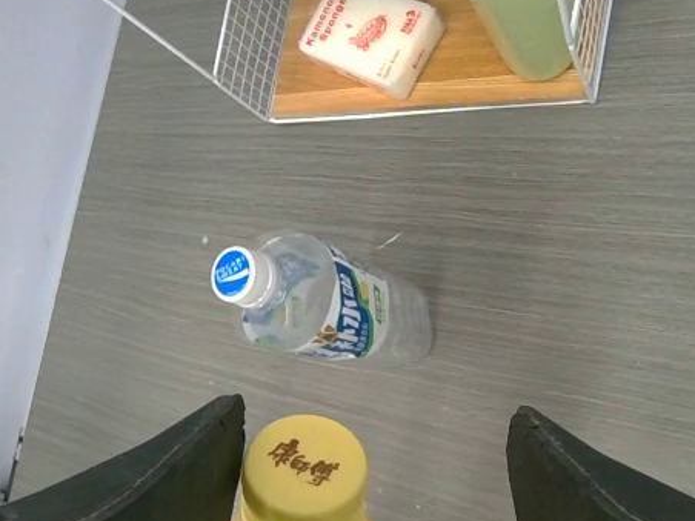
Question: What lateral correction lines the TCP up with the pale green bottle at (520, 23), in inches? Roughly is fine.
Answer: Right 3 inches.

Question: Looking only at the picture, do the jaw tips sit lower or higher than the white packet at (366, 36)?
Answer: Lower.

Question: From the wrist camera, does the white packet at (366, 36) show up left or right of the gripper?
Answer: Left.

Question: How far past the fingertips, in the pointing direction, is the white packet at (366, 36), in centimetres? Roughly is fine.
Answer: About 42 centimetres.

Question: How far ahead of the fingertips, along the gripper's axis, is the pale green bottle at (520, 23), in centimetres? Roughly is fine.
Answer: About 32 centimetres.

